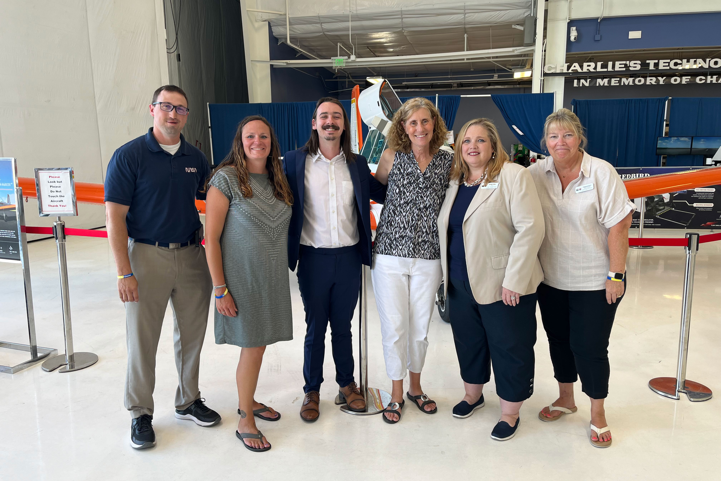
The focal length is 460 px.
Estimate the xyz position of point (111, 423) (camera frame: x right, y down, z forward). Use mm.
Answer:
(-1205, 884, 2244)

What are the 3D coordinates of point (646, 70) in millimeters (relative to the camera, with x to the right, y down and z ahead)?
(6114, -3638, 9906)

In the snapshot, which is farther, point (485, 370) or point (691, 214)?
point (691, 214)

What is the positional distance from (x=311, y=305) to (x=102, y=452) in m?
1.09

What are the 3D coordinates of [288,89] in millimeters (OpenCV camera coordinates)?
(-2244, -4702, 14492)

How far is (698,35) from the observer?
9469mm

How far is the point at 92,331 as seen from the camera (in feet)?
11.6

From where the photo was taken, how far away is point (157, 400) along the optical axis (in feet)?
8.09

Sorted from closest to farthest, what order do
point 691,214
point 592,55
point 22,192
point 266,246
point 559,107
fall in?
point 266,246, point 22,192, point 691,214, point 559,107, point 592,55

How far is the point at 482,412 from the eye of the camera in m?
2.31

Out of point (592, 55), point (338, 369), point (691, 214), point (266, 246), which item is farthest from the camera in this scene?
point (592, 55)

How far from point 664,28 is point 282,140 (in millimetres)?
9053

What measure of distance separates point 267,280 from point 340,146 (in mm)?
706

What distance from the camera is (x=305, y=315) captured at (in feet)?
7.08

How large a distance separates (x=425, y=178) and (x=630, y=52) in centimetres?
1438

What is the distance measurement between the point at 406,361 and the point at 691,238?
1.62 meters

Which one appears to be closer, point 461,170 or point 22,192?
point 461,170

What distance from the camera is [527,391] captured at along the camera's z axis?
208 centimetres

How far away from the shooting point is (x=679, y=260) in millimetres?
5742

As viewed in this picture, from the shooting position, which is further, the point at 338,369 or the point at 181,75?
the point at 181,75

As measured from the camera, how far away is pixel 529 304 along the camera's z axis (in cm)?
201

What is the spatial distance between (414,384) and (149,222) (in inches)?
58.9

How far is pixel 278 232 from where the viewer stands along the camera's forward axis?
1981 millimetres
